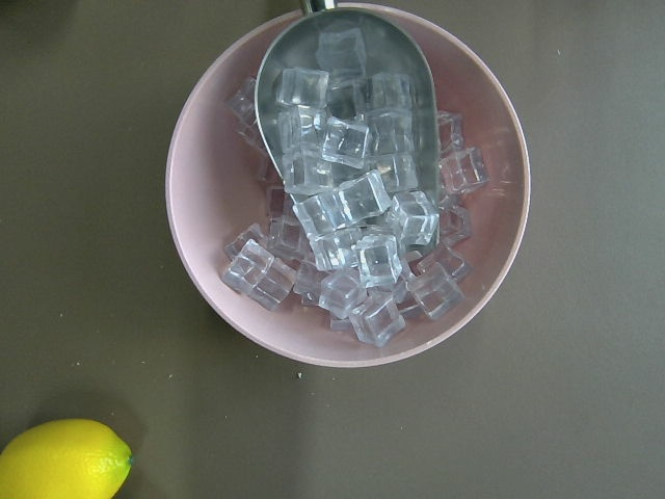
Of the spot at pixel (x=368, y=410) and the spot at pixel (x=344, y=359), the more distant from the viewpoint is the spot at pixel (x=368, y=410).
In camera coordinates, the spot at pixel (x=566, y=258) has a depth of fourteen inches.
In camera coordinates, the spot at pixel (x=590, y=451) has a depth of fourteen inches.
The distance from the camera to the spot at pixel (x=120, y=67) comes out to fifteen inches.
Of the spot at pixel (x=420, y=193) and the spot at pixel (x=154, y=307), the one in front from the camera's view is the spot at pixel (x=420, y=193).
